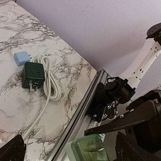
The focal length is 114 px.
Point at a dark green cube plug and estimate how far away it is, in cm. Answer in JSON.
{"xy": [32, 75], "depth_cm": 28.6}
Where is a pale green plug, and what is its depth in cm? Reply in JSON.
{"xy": [88, 151], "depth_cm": 8.4}
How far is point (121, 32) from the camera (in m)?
0.454
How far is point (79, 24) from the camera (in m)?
0.522
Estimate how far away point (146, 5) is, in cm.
32.7
